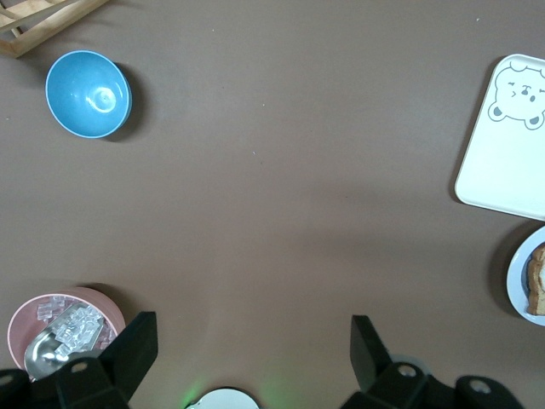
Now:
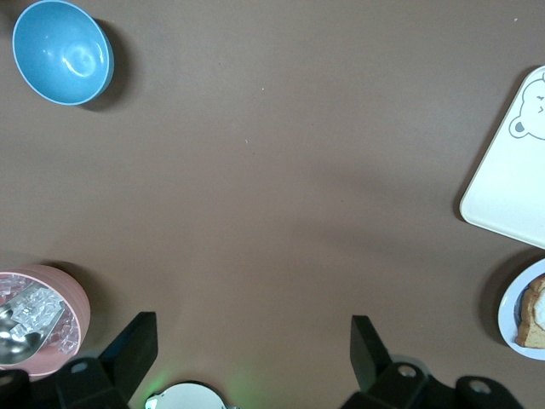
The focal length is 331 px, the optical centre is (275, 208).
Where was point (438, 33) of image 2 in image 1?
[411, 39]
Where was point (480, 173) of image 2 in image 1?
[469, 157]
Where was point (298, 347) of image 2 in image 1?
[322, 341]
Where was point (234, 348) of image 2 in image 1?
[262, 349]
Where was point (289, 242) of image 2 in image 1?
[303, 241]
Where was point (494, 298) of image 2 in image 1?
[501, 273]
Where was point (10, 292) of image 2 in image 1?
[51, 316]
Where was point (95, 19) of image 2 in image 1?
[114, 62]
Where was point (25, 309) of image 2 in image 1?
[67, 329]
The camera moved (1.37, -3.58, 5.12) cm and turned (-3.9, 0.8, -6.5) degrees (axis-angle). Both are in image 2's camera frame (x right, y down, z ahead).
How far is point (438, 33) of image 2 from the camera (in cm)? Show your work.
Match in image 1: (411, 39)
Lens distortion: small
With the camera's turn undone = (411, 39) rotated by (3.9, -0.8, 6.5) degrees = (431, 28)
Shift in x = 431 - 438 = -7 px, too small to triangulate
Depth by eye ≈ 49.6 cm
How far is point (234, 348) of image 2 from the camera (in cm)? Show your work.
Match in image 1: (262, 349)
Lens distortion: small
With the camera's turn undone = (262, 349) rotated by (3.9, -0.8, 6.5) degrees = (244, 321)
Shift in y = 321 - 348 = -27 px
Pixels from centre = 321 - 208 = 113 px
Depth = (focal length · move down - pixels from centre · move ahead) / shift = (331 · (-3.58) - 113 · 5.12) / (-27) = (-1184.98 - 578.56) / (-27) = -1763.54 / (-27) = 65.3 cm
